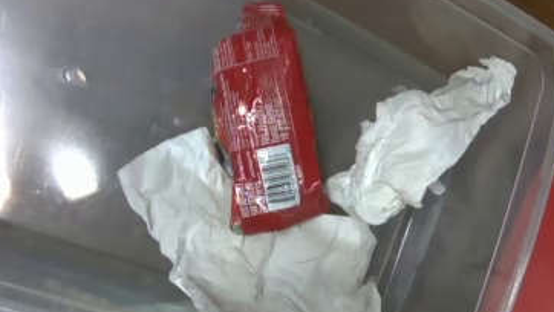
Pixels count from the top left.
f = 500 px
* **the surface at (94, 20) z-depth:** 27.9 centimetres
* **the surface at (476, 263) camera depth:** 23.3 centimetres
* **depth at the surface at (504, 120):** 25.0 centimetres
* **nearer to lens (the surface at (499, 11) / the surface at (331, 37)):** the surface at (499, 11)
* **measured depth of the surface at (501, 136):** 24.8 centimetres
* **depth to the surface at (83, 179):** 27.0 centimetres
